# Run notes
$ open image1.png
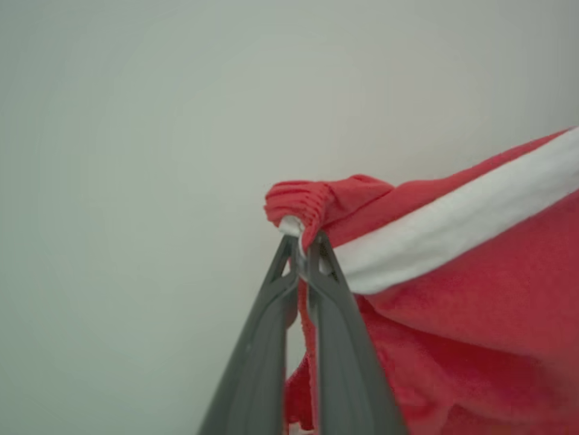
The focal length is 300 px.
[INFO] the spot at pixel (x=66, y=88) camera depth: 29.2 centimetres.
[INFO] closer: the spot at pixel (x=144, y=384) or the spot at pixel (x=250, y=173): The spot at pixel (x=250, y=173).
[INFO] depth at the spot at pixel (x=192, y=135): 28.6 centimetres.
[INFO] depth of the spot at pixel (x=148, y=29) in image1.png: 29.5 centimetres.
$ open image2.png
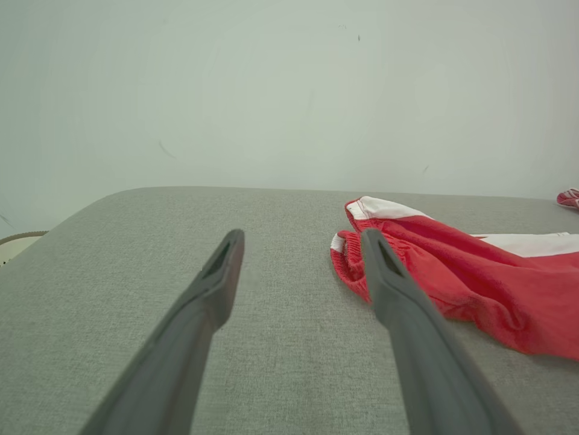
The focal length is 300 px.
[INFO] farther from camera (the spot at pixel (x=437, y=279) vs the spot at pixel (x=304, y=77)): The spot at pixel (x=304, y=77).
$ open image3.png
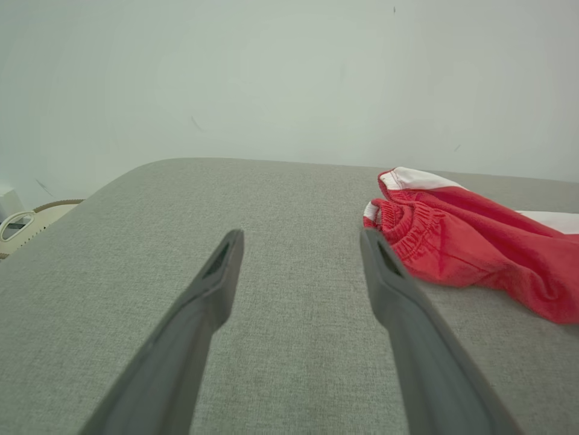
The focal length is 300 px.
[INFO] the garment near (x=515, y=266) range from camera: 20.2 centimetres.
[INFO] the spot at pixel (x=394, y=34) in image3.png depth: 48.9 centimetres.
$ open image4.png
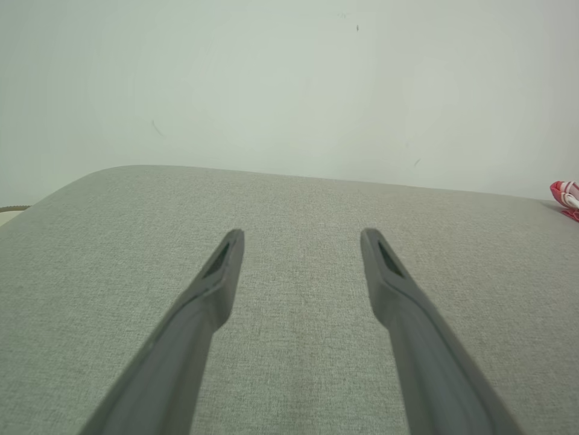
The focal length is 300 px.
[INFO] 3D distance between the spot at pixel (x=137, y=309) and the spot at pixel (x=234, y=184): 22.3 centimetres.
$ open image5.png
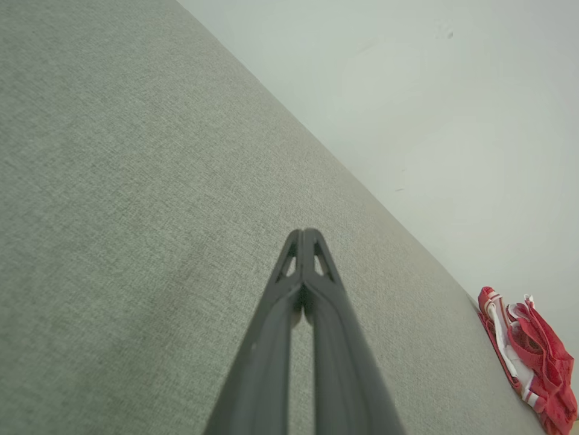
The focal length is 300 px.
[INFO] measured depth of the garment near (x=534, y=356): 39.4 centimetres.
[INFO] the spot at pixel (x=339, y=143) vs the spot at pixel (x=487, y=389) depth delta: 23.3 centimetres.
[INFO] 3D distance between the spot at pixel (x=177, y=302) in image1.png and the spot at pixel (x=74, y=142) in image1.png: 19.0 centimetres.
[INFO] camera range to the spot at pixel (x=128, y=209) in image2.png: 40.1 centimetres.
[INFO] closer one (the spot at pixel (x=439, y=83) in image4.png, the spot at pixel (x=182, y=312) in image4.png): The spot at pixel (x=182, y=312) in image4.png.
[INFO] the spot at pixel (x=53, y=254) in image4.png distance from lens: 26.6 centimetres.
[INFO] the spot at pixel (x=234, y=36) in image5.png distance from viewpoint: 47.5 centimetres.
